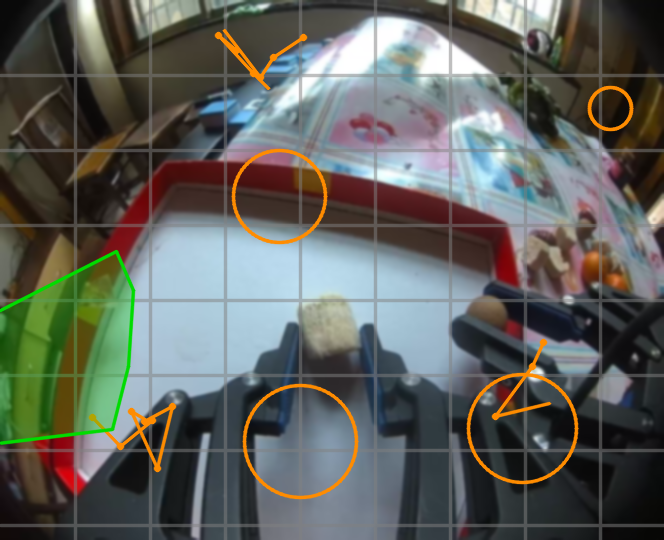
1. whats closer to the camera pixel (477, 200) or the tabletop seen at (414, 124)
Pixel (477, 200)
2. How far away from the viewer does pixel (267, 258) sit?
15.5 centimetres
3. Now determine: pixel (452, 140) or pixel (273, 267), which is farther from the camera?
Pixel (452, 140)
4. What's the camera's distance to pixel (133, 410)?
10.4 centimetres
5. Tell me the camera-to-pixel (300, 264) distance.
15.4 centimetres
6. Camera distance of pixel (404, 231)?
16.8 centimetres
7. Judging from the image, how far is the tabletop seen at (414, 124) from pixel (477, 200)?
11.3 centimetres
